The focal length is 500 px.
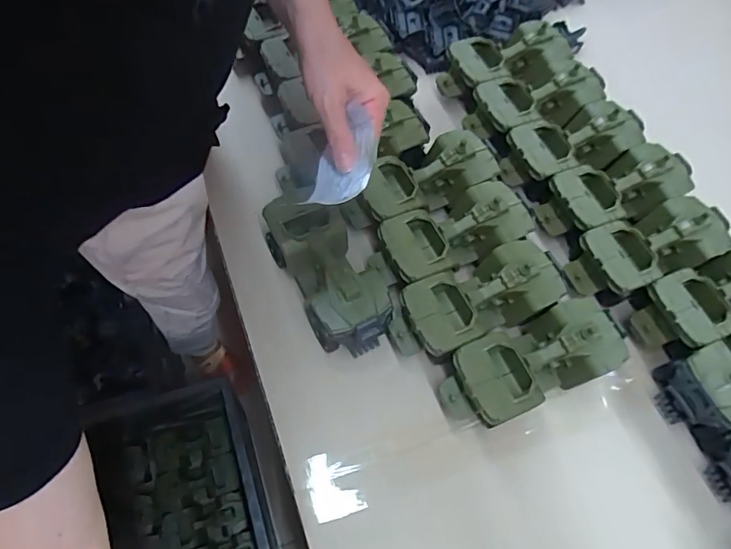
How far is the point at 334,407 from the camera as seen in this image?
0.529m

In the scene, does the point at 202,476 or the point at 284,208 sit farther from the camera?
the point at 202,476

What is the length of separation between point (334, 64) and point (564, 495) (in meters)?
0.469

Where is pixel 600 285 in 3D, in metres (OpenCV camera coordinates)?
(0.258, 0.012, 0.575)

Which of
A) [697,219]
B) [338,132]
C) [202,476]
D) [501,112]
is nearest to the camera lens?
[338,132]

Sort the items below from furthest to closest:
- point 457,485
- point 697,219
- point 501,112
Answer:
point 501,112, point 697,219, point 457,485

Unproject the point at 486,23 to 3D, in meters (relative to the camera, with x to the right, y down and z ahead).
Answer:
(0.179, -0.378, 0.767)

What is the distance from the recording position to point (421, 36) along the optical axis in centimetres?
73.8

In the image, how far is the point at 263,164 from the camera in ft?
2.092

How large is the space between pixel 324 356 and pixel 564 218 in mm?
329

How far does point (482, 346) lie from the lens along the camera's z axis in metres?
0.498

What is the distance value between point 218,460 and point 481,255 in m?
0.750

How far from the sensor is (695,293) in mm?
555

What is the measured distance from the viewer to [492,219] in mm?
558

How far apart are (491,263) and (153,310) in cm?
55.6

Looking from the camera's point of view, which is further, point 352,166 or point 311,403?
point 311,403

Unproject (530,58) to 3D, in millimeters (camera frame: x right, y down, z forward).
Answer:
(224, -296, 704)

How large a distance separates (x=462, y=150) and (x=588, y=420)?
1.058 feet

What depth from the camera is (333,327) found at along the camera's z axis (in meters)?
0.495

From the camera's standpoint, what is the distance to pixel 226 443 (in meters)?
1.049

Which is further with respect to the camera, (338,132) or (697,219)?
(697,219)

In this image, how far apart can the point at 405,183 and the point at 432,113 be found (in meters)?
0.192

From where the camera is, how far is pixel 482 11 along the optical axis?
765 millimetres
